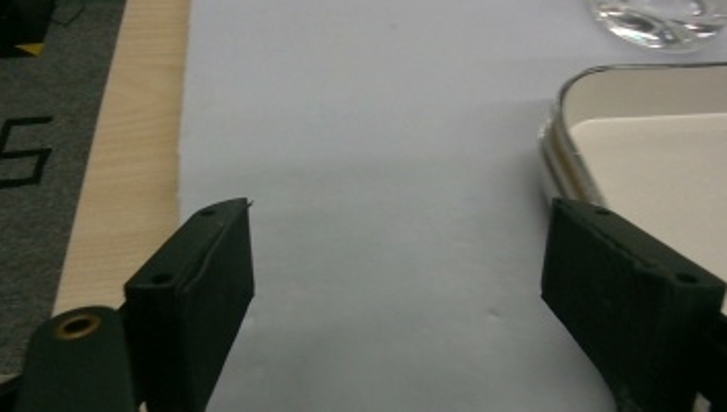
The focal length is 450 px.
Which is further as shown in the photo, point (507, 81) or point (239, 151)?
point (507, 81)

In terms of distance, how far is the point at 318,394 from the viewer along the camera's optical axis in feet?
0.40

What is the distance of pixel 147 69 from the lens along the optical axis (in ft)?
0.69

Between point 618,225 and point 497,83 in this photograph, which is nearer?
point 618,225

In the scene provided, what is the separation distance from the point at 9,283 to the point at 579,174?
0.90 meters

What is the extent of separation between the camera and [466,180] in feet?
0.53

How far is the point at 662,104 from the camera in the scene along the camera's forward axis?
0.553 ft

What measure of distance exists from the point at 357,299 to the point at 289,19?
0.14 metres

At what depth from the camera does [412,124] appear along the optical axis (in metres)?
0.18

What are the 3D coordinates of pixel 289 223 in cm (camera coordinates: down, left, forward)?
(0.6, 2.5, 15.0)

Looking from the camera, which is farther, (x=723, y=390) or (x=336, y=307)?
(x=336, y=307)

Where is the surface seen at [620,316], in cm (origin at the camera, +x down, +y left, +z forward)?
(1.9, -4.4, 7.6)

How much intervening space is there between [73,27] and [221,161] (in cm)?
123.1

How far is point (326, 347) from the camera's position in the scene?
0.13 meters

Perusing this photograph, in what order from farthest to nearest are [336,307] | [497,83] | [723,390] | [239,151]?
[497,83] → [239,151] → [336,307] → [723,390]

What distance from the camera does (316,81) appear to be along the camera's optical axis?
0.19 m

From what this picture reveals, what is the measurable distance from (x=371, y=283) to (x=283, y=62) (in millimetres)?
108

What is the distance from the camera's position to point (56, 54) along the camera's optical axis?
40.90 inches

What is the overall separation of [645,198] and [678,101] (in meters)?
0.04

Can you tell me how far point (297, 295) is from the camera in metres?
0.14

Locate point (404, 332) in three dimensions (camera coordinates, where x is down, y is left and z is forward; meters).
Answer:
(0.037, -0.012, 0.131)

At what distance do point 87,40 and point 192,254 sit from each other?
1.26 m

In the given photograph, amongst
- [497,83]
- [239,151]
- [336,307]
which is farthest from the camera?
[497,83]
